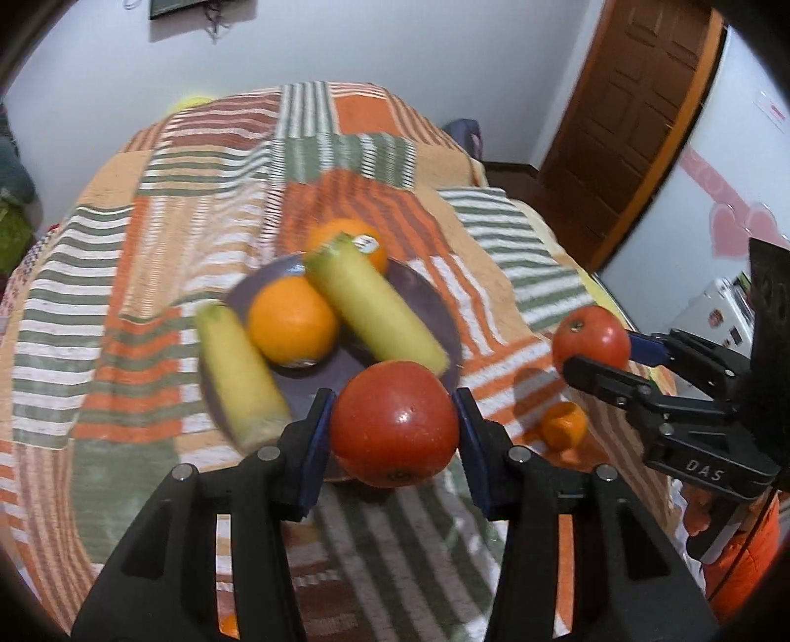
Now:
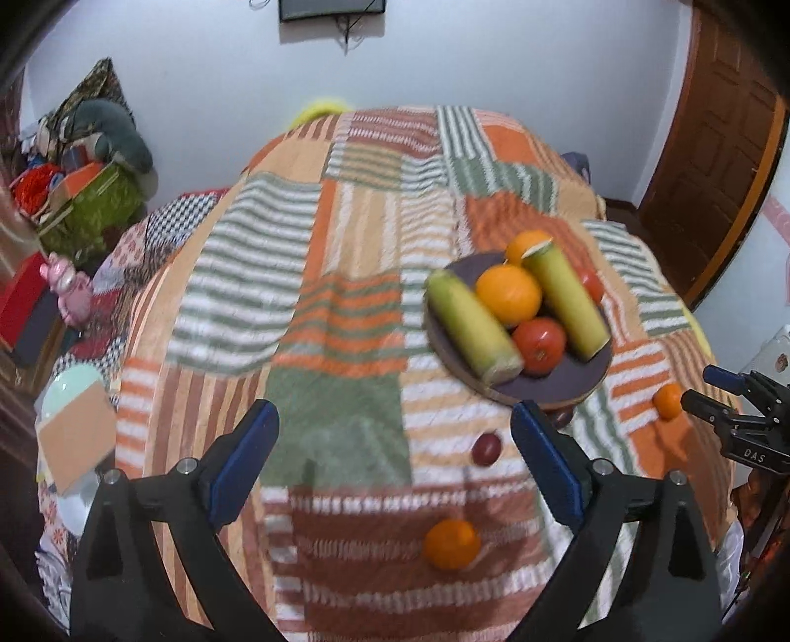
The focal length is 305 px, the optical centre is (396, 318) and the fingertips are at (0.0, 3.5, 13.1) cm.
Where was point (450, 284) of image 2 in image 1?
[213, 320]
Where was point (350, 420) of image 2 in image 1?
[133, 498]
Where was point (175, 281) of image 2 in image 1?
[8, 350]
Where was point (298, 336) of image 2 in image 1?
[90, 400]
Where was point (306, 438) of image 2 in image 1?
[102, 520]
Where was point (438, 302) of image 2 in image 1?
[202, 345]
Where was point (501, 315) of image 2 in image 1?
[272, 355]
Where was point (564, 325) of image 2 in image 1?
[369, 350]
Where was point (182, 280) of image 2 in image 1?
[12, 347]
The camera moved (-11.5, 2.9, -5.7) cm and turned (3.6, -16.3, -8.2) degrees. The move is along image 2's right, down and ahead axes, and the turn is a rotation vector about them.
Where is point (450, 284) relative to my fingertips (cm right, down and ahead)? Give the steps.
In image 1: (213, 320)
Lens distortion: too large to triangulate
Depth ≈ 26.0 cm
Right of the camera = (x - centre x) * depth / focal length = (450 - 396) * 26.0 / 305 = 4.6 cm
Down from the camera = (y - centre y) * depth / focal length = (284 - 318) * 26.0 / 305 = -2.9 cm
From the fingertips = (right, down, depth) - fingertips = (4.6, -2.9, 26.0) - (0.0, 3.5, 13.1) = (4.6, -6.4, 12.9) cm
If I closed now, would that point be between the fingertips? no
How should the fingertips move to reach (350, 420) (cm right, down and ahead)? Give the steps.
In image 1: (133, 498)
Lens distortion: too large to triangulate
Depth ≈ 20.8 cm
Right of the camera ≈ -3.3 cm
Down from the camera ≈ 7.3 cm
From the fingertips = (right, down, depth) - fingertips = (-3.3, 7.3, 20.8) - (0.0, 3.5, 13.1) = (-3.3, 3.8, 7.7) cm
If I closed now, would that point be between the fingertips? no
